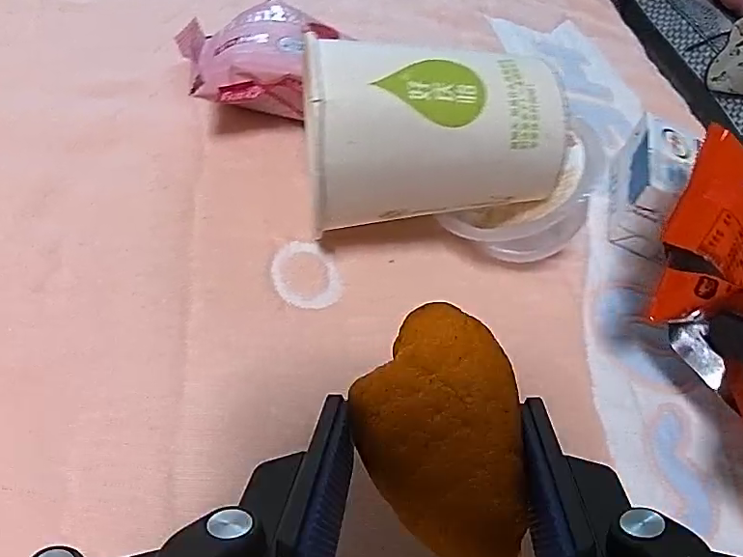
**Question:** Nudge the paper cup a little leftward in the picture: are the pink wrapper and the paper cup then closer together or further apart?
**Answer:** Closer together

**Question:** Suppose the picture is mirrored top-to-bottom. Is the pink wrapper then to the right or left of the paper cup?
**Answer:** Left

